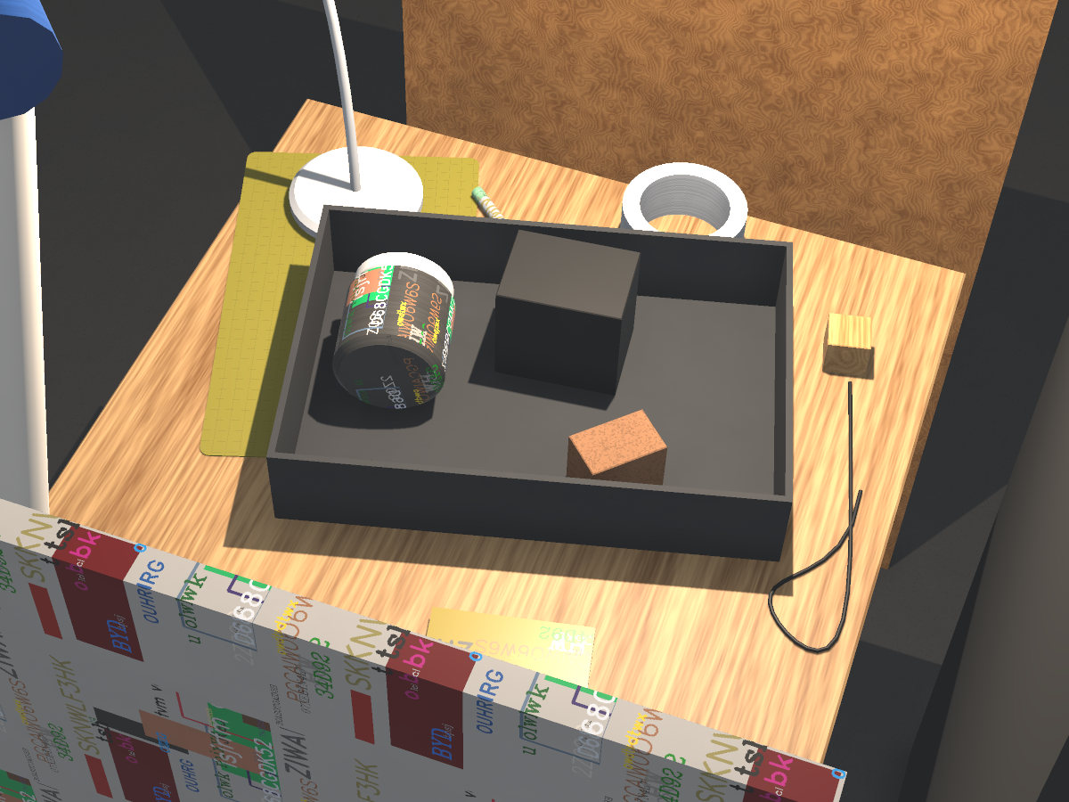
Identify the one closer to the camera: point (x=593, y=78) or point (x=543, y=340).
point (x=543, y=340)

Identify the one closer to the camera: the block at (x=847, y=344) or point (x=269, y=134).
block at (x=847, y=344)

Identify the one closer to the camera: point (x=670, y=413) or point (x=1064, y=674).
point (x=1064, y=674)

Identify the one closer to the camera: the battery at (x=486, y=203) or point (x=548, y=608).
point (x=548, y=608)

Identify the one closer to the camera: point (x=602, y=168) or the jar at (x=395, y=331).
jar at (x=395, y=331)

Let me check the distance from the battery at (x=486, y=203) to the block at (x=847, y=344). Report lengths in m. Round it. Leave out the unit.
0.3

